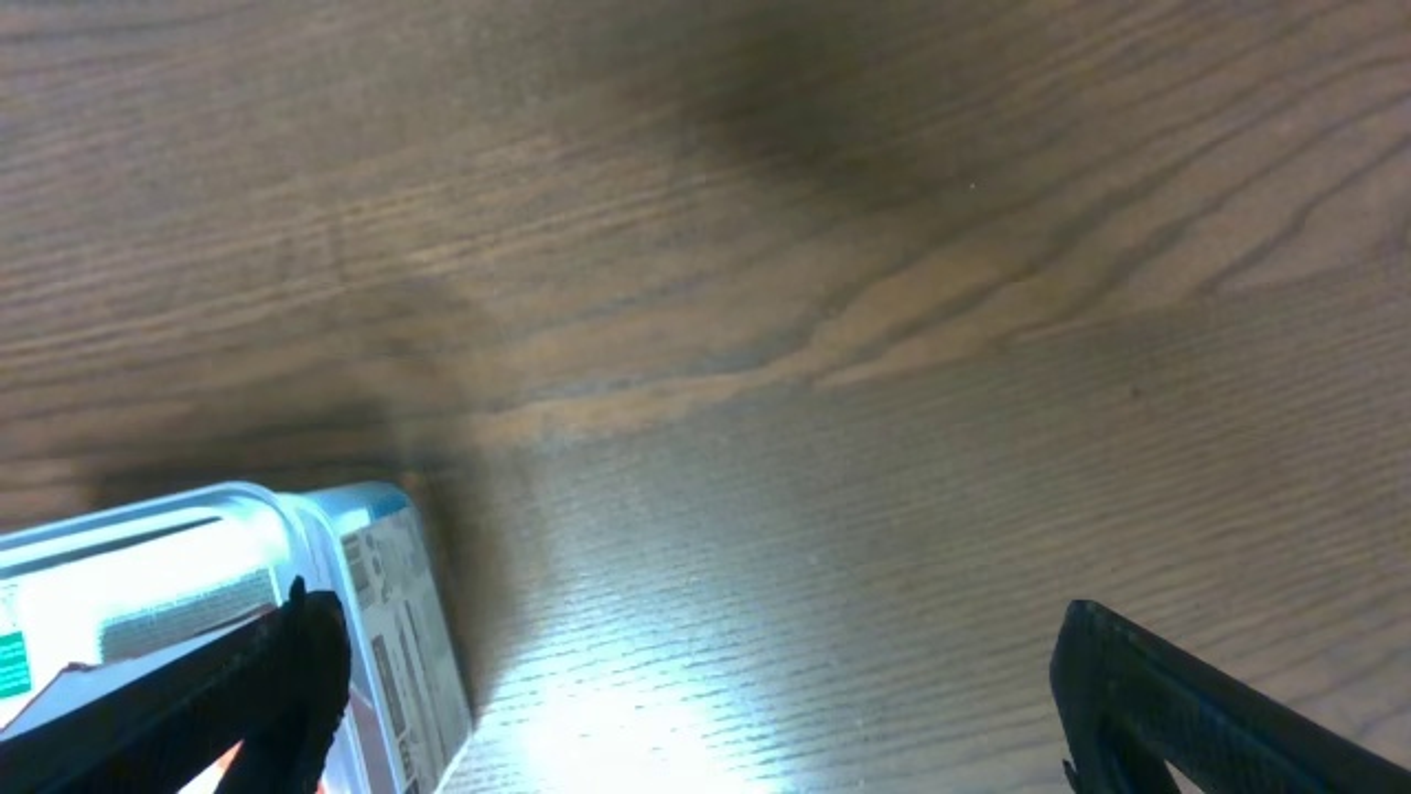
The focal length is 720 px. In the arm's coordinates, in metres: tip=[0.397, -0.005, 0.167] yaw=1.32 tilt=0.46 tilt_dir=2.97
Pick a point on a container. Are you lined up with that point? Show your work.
Container: pixel (124, 576)
Going straight down, the gripper lands at: (721, 502)
Offset right in the picture ≈ -0.183 m
Offset up in the picture ≈ -0.017 m
Picture right, in the arm's axes = (cos(yaw), sin(yaw)) = (cos(1.32), sin(1.32)) = (0.248, 0.969)
Picture up, in the arm's axes = (-sin(yaw), cos(yaw)) = (-0.969, 0.248)
Move = offset right × picture right + offset up × picture up = -0.183 × (0.248, 0.969) + (-0.017) × (-0.969, 0.248) = (-0.029, -0.182) m
Target = tip + move = (0.397, -0.005) + (-0.029, -0.182) = (0.368, -0.187) m
Distance to move = √((-0.029)² + (-0.182)²) = 0.184 m
Lined up (within 0.02 m)? 0.184 ≥ 0.02, so no
